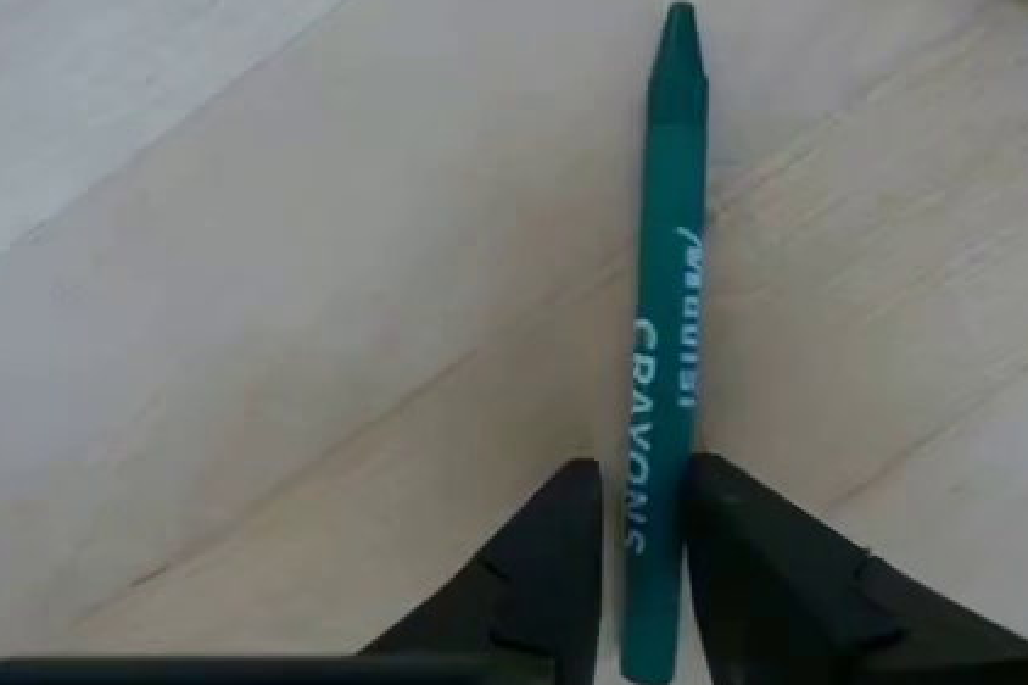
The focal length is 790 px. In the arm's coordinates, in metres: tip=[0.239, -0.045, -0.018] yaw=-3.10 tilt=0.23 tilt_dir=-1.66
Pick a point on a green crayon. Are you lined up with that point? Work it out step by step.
Green crayon: at (654, 330)
Spot straight below the gripper: (635, 498)
Offset right in the image ≈ 0.001 m
Offset up in the image ≈ 0.024 m
Image right, in the arm's axes = (cos(yaw), sin(yaw)) = (cos(-3.10), sin(-3.10)) = (-0.999, -0.042)
Image up, in the arm's axes = (-sin(yaw), cos(yaw)) = (0.042, -0.999)
Move = offset right · image right + offset up · image up = 0.001 · (-0.999, -0.042) + 0.024 · (0.042, -0.999) = (0.000, -0.024) m
New position = tip + move = (0.239, -0.045) + (0.000, -0.024) = (0.239, -0.069) m
Distance to move = √(0.000² + (-0.024)²) = 0.024 m
Lined up (within 0.02 m)? 0.024 ≥ 0.02, so no
